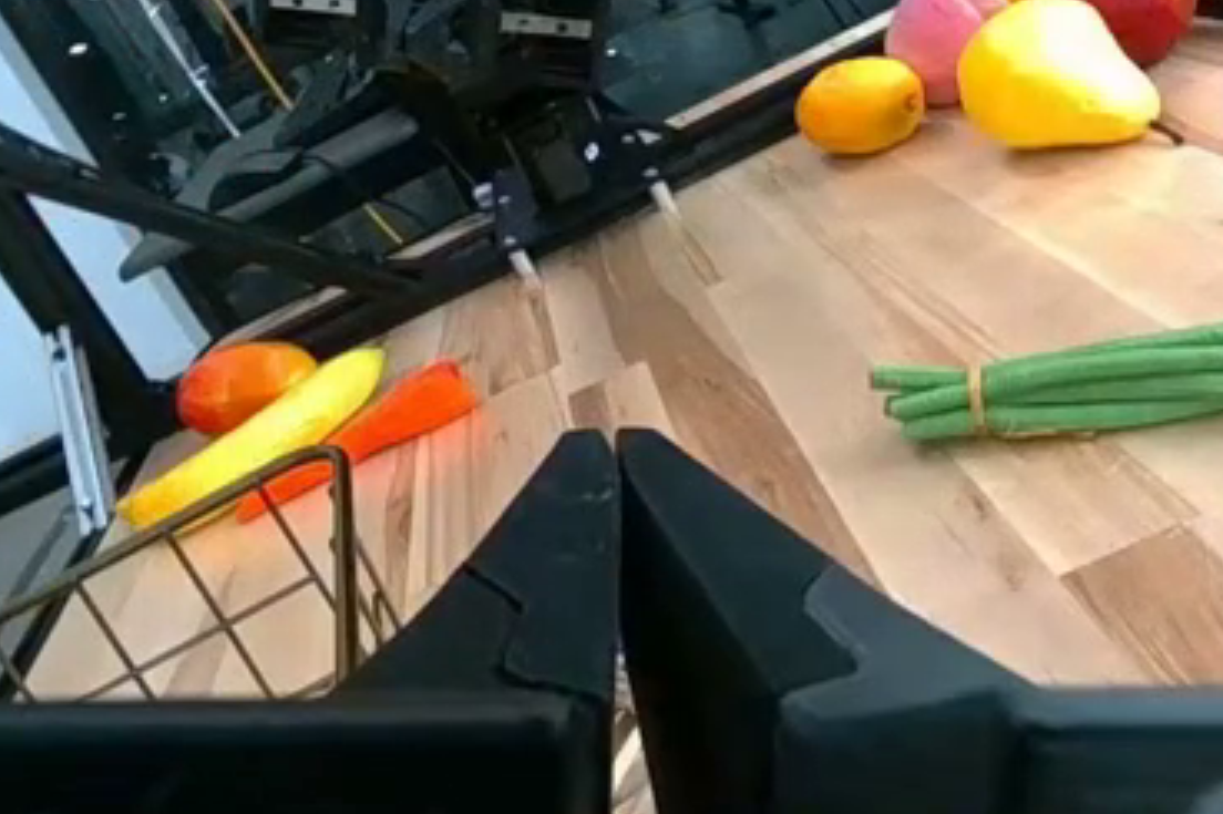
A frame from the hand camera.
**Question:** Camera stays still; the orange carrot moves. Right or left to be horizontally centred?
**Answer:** right

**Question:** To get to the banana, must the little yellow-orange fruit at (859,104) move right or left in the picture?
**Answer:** left

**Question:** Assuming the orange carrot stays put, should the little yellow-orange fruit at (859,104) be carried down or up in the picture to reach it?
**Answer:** down

